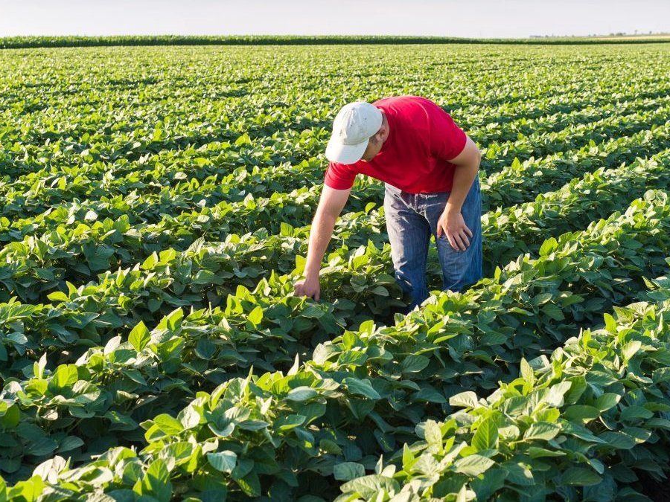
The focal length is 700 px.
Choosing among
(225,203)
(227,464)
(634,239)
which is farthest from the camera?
(225,203)

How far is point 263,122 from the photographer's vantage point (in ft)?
38.3

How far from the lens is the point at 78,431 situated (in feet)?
10.00

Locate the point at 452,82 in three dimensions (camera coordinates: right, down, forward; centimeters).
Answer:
(335, -477, 1980)

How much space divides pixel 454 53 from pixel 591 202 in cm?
2926

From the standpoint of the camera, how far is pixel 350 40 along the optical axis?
46.6 meters

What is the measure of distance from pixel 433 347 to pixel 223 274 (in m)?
1.81

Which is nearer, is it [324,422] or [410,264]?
[324,422]

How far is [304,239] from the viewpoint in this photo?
5.07 meters

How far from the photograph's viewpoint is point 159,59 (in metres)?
27.8

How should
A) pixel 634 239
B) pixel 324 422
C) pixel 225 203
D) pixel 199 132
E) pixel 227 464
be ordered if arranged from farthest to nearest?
pixel 199 132 → pixel 225 203 → pixel 634 239 → pixel 324 422 → pixel 227 464

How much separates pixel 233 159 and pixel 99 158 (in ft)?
6.42

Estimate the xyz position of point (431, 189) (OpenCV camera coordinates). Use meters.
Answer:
(0.54, -0.35, 3.93)

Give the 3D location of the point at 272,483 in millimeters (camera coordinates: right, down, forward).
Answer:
(-231, 857, 2598)

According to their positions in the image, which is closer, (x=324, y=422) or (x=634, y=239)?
(x=324, y=422)

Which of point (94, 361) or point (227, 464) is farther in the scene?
point (94, 361)

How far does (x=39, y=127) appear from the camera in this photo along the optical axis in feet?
36.8

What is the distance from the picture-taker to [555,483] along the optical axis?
244 cm

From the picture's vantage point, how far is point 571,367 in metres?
3.02

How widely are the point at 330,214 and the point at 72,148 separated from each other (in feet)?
22.0

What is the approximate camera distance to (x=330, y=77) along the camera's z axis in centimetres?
2167

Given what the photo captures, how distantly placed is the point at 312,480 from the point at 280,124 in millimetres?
9713

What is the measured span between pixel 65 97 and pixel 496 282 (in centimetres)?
1500
